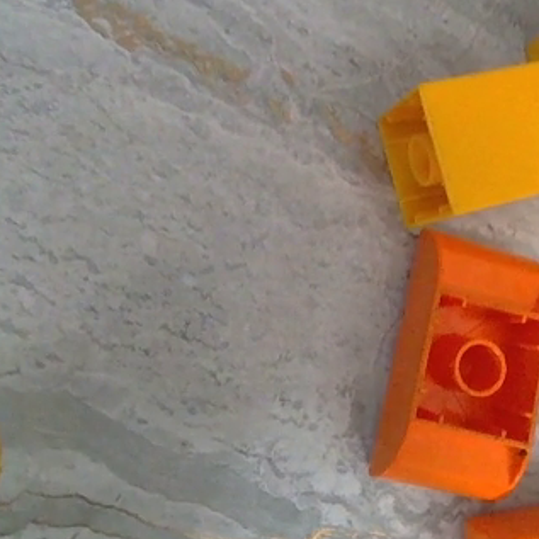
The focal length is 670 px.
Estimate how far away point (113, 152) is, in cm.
16.7
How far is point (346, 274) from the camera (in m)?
0.176
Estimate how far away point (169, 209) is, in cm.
16.8
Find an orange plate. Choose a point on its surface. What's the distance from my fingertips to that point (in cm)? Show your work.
Where the fingertips would meet: at (328, 442), depth: about 9.3 cm
Orange plate: at (465, 390), depth: about 15.6 cm
Forward = object depth - fingertip depth = 15.6 - 9.3 = 6.3 cm
Right of the fingertips: about 3.3 cm
Down from the fingertips: about 1.2 cm
Total distance = sqrt(forward^2 + right^2 + down^2) = sqrt(6.3^2 + 3.3^2 + 1.2^2) = 7.2 cm
